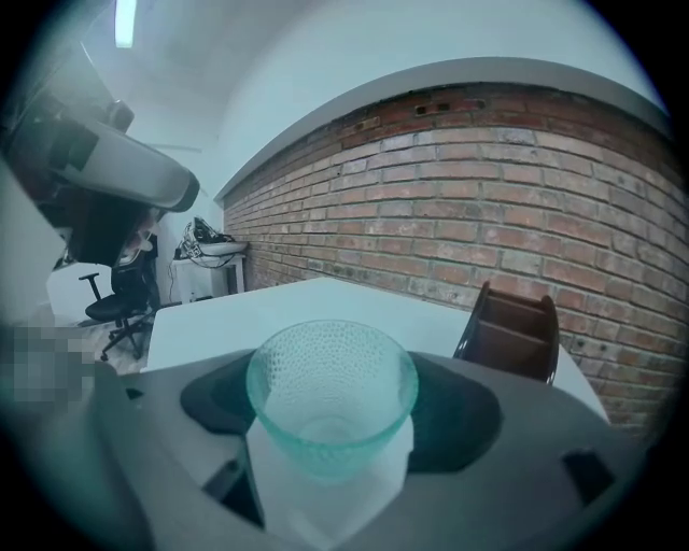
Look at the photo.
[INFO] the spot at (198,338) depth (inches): 9
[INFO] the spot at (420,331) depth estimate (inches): 12
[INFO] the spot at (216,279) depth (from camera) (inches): 70
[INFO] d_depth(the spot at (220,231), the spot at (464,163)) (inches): 59
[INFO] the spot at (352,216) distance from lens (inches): 23
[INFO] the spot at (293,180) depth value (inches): 31
